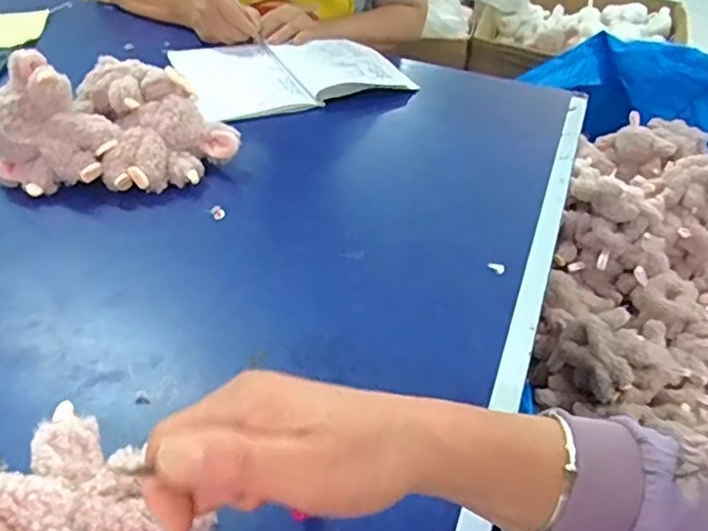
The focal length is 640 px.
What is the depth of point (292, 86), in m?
0.784
